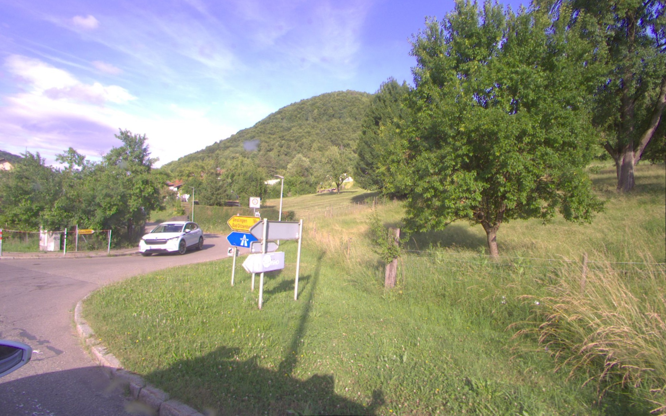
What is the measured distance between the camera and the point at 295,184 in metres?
75.6

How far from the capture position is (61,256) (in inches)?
571

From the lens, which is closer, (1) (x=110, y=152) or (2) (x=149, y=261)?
(2) (x=149, y=261)

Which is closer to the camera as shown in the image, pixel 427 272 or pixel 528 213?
pixel 427 272

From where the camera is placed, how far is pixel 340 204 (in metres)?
42.4

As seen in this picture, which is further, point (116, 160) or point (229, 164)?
point (229, 164)

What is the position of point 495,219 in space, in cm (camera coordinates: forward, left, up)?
(1079, -514, -16)

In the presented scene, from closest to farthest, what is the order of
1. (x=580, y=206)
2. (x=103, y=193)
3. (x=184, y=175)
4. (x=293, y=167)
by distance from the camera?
1. (x=580, y=206)
2. (x=103, y=193)
3. (x=184, y=175)
4. (x=293, y=167)

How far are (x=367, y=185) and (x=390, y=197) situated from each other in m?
3.60

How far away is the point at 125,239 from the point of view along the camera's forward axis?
1976 centimetres

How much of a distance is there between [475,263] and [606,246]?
4323 millimetres

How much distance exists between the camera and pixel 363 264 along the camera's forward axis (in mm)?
10285

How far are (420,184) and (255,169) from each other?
36503 millimetres

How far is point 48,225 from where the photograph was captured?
16.0 metres

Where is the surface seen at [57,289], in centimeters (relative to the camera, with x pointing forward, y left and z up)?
(738, 598, -156)

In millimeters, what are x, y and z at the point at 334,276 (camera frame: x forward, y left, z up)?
(10606, -32, -1854)

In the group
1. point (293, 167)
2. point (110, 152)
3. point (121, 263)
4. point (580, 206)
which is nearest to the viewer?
point (580, 206)

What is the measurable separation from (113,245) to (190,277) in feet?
41.7

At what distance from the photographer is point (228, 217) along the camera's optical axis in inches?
1361

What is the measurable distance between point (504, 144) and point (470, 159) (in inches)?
49.0

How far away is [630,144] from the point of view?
843 inches

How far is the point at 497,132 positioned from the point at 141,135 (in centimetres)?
1921

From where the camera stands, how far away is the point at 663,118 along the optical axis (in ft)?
76.0
